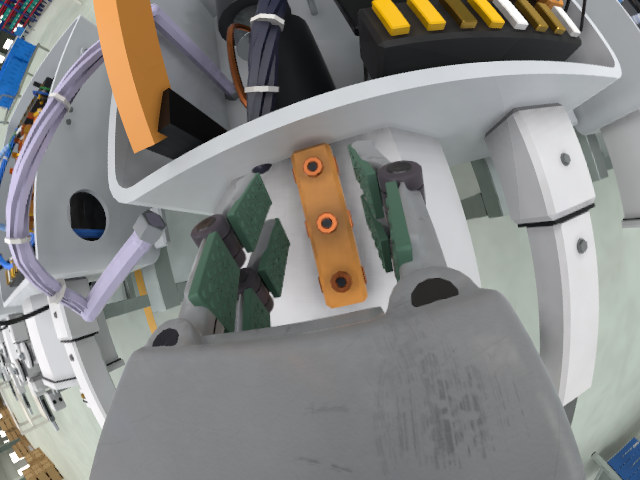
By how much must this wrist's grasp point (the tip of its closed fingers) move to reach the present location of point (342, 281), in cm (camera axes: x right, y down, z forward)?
(1.6, 4.0, 2.9)

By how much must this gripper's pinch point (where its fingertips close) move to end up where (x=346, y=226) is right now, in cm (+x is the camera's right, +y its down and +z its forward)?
(1.9, 0.5, 3.2)

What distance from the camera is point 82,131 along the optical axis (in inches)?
11.83

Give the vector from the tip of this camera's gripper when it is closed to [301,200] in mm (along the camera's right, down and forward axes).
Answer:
(-10, -13, 39)

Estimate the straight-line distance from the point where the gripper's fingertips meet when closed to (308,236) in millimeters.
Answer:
42

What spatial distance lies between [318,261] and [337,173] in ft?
0.194

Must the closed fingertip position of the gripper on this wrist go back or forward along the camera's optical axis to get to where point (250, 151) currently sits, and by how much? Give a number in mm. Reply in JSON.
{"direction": "forward", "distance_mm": 27}

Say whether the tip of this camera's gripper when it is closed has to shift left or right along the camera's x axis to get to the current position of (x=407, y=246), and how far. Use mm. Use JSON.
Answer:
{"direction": "right", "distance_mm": 20}

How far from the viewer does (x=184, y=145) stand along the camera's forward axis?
0.152 meters

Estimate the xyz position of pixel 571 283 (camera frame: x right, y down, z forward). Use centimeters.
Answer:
(24.3, 4.2, 15.8)

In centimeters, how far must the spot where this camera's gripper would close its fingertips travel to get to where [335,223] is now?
3.1

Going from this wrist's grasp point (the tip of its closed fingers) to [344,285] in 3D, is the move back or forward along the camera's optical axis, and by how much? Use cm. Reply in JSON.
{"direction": "forward", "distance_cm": 2.9}

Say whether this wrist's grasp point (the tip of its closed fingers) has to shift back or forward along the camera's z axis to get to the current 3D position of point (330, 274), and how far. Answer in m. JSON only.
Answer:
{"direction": "forward", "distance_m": 0.033}

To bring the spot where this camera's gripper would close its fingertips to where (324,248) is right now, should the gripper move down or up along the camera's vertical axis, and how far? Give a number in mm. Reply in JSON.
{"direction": "down", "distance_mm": 19}

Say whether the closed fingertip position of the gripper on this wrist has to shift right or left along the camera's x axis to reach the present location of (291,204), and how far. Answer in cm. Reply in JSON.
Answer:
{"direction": "left", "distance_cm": 1.9}

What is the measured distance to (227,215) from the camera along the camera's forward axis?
0.315ft

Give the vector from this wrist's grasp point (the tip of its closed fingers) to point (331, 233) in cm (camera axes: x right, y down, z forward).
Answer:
(0.9, 1.0, 3.3)

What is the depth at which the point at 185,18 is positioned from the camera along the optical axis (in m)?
0.307

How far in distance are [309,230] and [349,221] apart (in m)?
0.027

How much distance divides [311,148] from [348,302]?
0.343 ft
